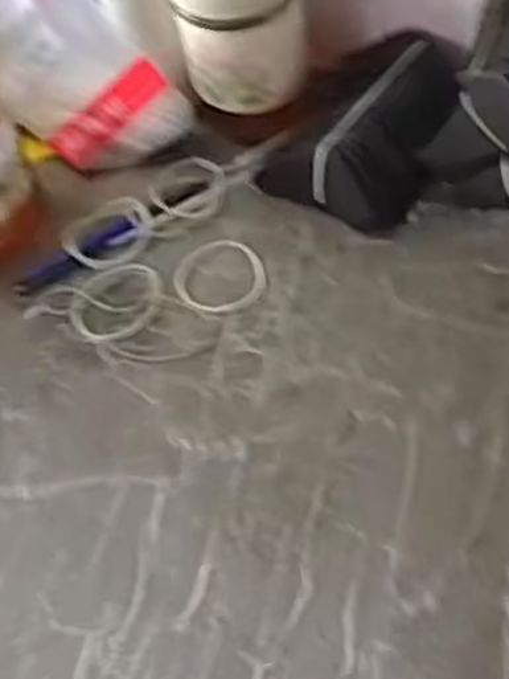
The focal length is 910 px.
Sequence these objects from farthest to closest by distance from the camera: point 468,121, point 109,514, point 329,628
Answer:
point 468,121 → point 109,514 → point 329,628

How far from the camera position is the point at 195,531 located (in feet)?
1.549

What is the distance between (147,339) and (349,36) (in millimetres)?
265

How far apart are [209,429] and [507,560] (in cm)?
16.8

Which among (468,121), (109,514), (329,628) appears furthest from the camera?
(468,121)

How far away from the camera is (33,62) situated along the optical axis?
2.019 ft

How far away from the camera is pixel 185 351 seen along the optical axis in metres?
0.535

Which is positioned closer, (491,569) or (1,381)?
(491,569)

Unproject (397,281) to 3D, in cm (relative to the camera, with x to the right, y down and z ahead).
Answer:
(8.7, -3.6, 54.7)

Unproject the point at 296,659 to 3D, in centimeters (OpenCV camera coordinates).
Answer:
(2.0, 14.2, 43.0)

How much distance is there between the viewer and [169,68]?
0.608 m

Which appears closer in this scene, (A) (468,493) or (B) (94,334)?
(A) (468,493)

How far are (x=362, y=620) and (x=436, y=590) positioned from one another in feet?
0.122

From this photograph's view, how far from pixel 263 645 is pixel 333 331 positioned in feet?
0.582

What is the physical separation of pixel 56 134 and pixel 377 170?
0.225 m

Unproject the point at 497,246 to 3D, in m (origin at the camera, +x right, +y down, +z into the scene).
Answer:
(0.153, -0.058, 0.554)

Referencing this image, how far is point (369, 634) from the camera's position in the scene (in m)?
0.431

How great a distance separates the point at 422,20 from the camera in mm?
607

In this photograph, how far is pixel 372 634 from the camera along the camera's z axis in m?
0.430

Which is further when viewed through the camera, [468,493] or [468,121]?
[468,121]

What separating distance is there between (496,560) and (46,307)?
0.300m

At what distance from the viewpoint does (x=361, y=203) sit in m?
0.553

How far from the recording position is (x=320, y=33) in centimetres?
62.4
